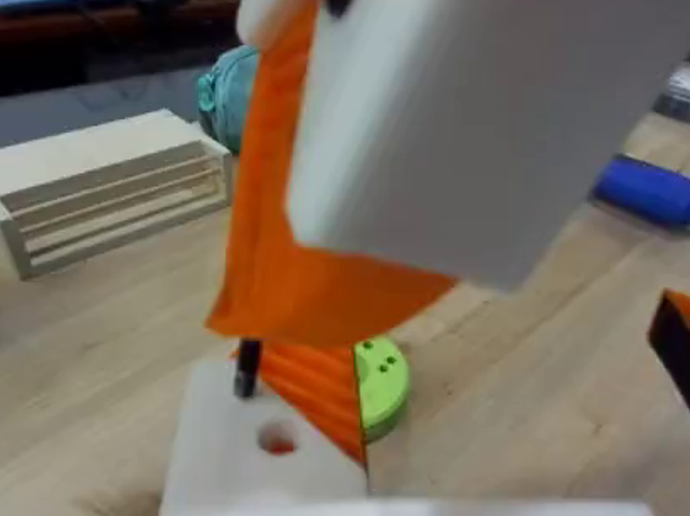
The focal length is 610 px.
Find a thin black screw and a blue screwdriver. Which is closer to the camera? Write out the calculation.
Thin black screw: pixel (244, 368), depth ≈ 11.6 cm
Blue screwdriver: pixel (657, 192), depth ≈ 54.4 cm
Depths: 11.6 < 54.4
Closer to the camera: thin black screw
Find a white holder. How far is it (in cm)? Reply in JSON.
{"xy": [231, 481], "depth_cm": 10.6}
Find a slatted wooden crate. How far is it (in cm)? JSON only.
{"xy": [96, 184], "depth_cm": 48.4}
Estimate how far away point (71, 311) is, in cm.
42.5
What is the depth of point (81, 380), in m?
0.376
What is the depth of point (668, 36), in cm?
7.4
